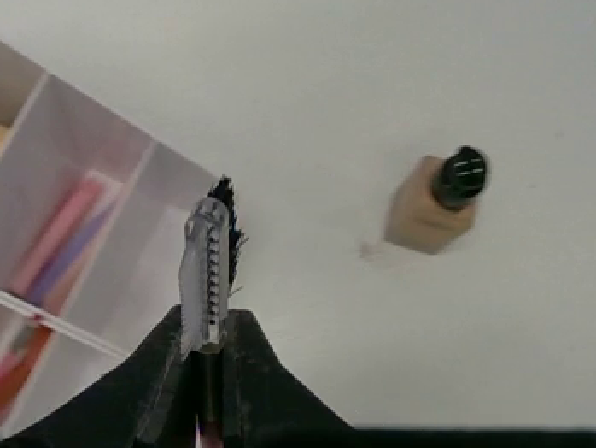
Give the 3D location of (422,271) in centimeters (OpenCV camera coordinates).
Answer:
(7.1, 2.7, 39.3)

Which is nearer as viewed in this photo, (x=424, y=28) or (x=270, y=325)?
(x=270, y=325)

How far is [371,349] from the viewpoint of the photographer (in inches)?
14.88

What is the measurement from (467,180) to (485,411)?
14.3 centimetres

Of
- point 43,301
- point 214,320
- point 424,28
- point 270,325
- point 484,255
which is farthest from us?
point 424,28

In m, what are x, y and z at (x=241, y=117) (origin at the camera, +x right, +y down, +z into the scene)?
(-0.035, -0.064, 0.406)

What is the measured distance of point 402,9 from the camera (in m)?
0.44

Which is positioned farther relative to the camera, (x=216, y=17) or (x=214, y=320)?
(x=216, y=17)

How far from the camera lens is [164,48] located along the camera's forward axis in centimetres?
41.2

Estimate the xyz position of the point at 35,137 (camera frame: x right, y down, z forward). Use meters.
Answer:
(-0.118, -0.039, 0.291)

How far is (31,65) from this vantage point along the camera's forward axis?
0.925 ft

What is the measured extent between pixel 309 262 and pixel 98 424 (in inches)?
12.17

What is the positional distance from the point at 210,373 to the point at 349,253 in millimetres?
279

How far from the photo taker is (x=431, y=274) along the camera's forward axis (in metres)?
0.39

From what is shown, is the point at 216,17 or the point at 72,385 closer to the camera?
the point at 72,385

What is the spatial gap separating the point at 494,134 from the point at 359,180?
0.294 feet

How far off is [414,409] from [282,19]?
0.25 metres

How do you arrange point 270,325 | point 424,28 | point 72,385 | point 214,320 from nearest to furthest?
point 214,320 < point 72,385 < point 270,325 < point 424,28

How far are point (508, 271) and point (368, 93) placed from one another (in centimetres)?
13.5

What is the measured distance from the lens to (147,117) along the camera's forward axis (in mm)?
399

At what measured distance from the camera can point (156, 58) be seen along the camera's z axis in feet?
1.34

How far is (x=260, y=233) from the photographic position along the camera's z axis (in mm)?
389

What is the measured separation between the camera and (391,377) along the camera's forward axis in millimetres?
375
